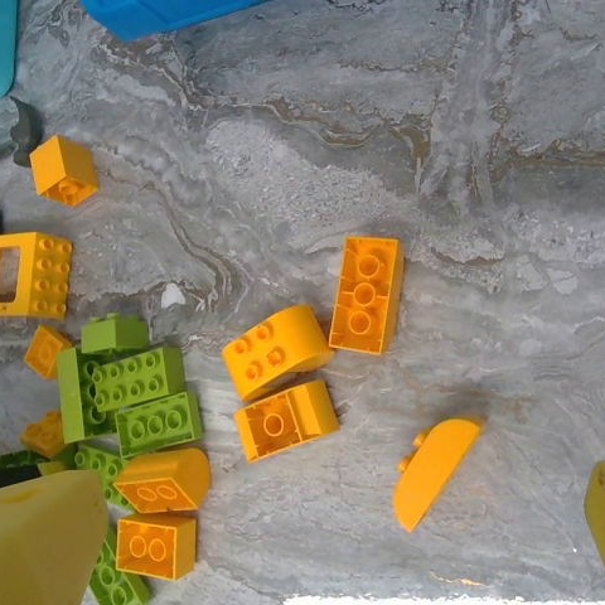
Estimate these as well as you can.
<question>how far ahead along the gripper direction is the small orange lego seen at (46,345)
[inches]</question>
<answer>Approx. 10.2 inches.</answer>
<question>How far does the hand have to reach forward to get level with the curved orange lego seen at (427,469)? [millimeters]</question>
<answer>About 113 millimeters along the axis.</answer>
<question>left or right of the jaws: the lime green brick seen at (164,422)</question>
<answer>Should be left.</answer>
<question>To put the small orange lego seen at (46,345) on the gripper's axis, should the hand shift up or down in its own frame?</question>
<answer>In the gripper's frame, the vertical direction toward the small orange lego seen at (46,345) is down.</answer>
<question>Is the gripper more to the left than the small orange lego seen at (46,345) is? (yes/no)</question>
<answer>No</answer>
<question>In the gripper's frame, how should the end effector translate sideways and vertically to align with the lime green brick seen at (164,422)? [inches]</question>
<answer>To center the lime green brick seen at (164,422) on the tool axis, the gripper moves 4.7 inches left and 5.6 inches down.</answer>
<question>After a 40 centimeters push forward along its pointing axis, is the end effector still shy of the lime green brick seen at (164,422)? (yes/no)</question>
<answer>No</answer>
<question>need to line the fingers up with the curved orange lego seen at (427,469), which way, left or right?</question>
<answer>Looks like right.</answer>
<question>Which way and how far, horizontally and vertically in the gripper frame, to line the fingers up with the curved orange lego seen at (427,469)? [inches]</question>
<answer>It's 1.7 inches right and 4.1 inches down in the gripper's frame.</answer>
